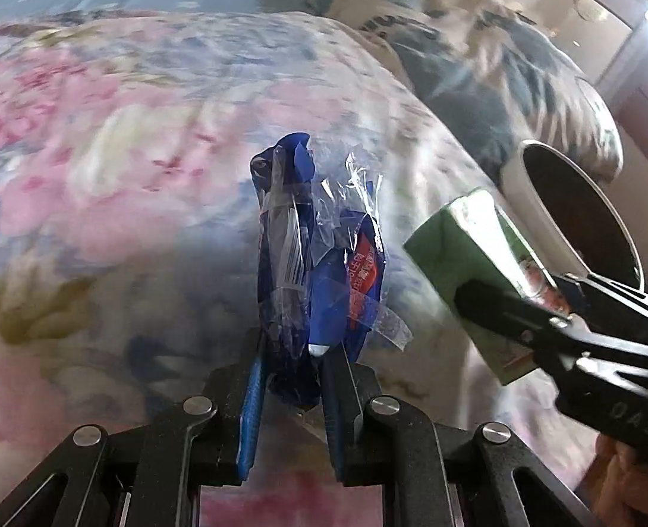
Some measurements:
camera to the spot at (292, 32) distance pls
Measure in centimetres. 33.0 cm
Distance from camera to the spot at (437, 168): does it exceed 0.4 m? No
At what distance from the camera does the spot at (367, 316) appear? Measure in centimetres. 11.6 cm
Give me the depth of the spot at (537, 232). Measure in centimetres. 26.2 cm
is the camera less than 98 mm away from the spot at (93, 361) No
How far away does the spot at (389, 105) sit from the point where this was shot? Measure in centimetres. 29.6 cm
